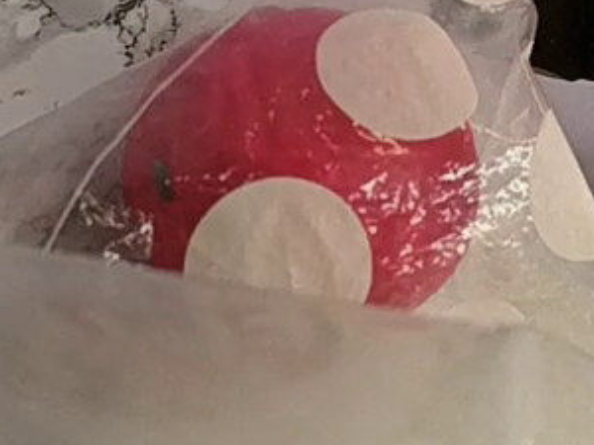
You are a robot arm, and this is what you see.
Find the real distance, not the image one, between point x=478, y=2 and point x=28, y=0. Give it in cm.
Answer: 11.6
Need depth of point x=478, y=2 from the camera. Give it in cm.
Answer: 14.4
Say the depth of point x=28, y=0. Give it in cm.
Answer: 16.3
Estimate how far from the lens point x=466, y=194 is. Give it in cm.
Answer: 12.4
How far would I have to move to get from point x=466, y=194 to point x=353, y=131 in a straight line, in cm?
Answer: 2.5
